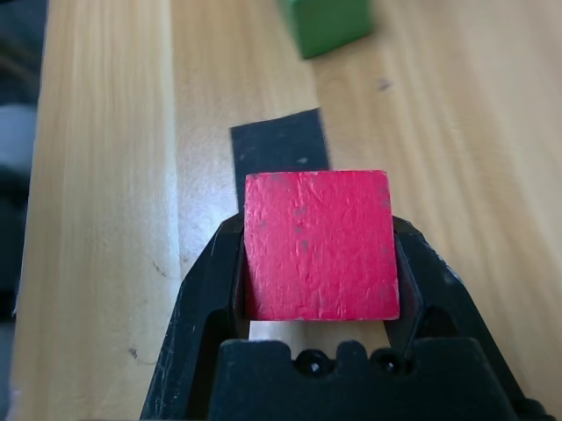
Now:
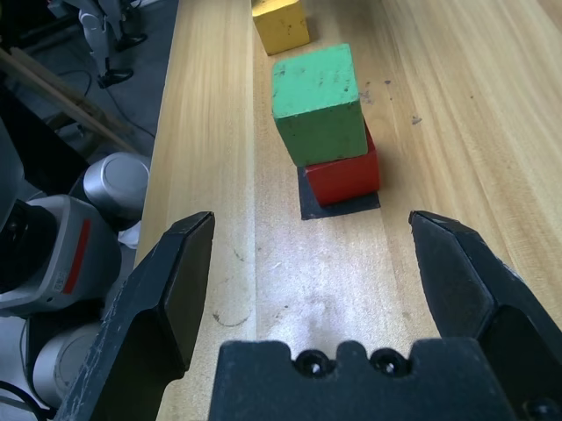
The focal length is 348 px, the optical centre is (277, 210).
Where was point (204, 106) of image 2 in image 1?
[105, 51]
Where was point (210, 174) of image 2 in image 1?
[117, 153]
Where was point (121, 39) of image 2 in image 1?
out of view
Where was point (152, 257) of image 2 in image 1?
on the gripper
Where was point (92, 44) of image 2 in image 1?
out of view
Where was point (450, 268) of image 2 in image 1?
on the gripper
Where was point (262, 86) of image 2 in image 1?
[183, 24]
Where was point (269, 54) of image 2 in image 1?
out of view
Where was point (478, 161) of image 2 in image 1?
[459, 146]
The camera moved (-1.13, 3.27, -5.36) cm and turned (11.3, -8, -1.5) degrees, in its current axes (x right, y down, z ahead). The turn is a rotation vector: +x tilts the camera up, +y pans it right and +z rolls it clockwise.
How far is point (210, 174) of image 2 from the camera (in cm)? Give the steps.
In image 1: (117, 153)
Lens distortion: small
Corrected for the turn = (117, 153) rotated by (-11.3, 8, 1.5) degrees = (175, 220)
Disparity in y = 220 - 174 = 46 px
Pixels from centre = 220 - 210 = 10 px
Depth = (focal length × move down - pixels from centre × move ahead) / disparity = (348 × 3.27 - 10 × (-5.36)) / 46 = (1137.96 - (-53.6)) / 46 = 1191.56 / 46 = 25.9 cm
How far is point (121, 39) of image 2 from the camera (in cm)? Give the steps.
In image 1: out of view, so can't triangulate
Depth ≈ 209.0 cm
